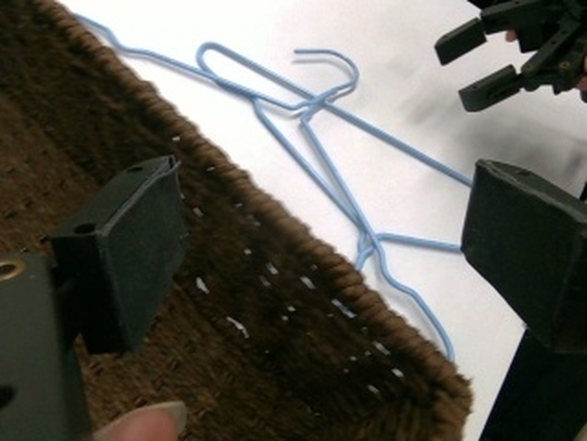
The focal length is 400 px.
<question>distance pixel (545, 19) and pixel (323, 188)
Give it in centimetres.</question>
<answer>About 21.5 centimetres apart.</answer>
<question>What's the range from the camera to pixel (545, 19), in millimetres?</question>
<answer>Roughly 299 millimetres from the viewpoint.</answer>
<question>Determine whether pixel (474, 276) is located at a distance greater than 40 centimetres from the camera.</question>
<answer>nope</answer>
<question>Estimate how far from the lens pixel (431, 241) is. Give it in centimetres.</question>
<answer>29.1 centimetres, roughly.</answer>
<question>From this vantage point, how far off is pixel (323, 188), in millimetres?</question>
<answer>295 millimetres.</answer>
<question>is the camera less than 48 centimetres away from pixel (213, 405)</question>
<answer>yep</answer>
